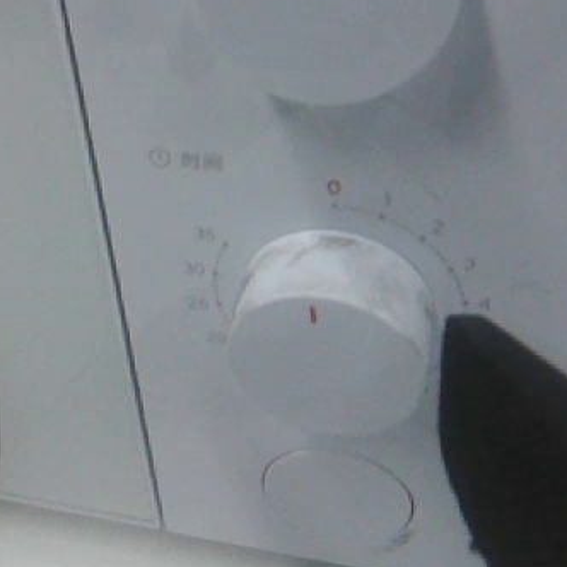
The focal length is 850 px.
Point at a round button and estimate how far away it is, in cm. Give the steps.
Location: (342, 501)
Edge pixels: (263, 474), (411, 523)
Size in the image = sqrt((411 - 263)^2 + (523 - 474)^2) = 156 px
Actual size ≈ 3.5 cm
Depth = focal length * actual size / size in the image = 850 * 3.5 / 156 = 19.1 cm
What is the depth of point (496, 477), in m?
0.104
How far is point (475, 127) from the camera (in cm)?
13.4
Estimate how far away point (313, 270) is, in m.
0.146
